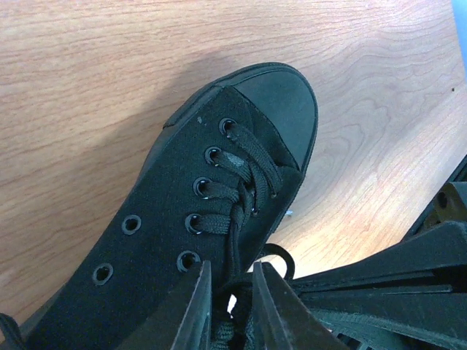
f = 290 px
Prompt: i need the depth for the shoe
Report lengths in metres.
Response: Looks like 0.131 meters.

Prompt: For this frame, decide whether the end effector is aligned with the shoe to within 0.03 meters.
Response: Yes

